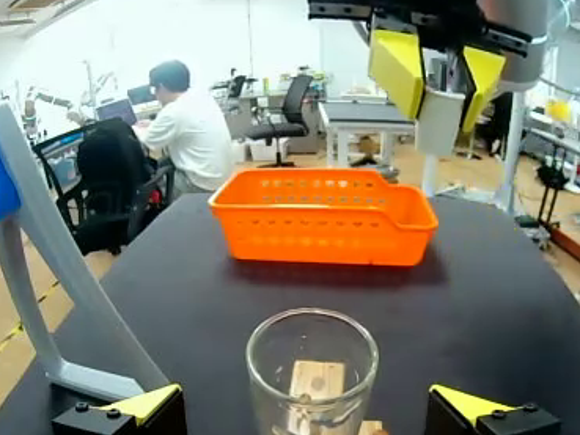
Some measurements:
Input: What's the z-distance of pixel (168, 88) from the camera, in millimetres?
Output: Roughly 1659 millimetres
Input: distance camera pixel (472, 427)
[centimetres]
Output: Roughly 6.2 centimetres
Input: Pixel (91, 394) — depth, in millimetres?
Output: Roughly 249 millimetres
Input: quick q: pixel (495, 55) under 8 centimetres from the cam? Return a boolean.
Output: False
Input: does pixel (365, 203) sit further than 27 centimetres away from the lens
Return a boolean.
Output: True
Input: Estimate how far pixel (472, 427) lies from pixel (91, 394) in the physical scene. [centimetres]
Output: Roughly 32.6 centimetres
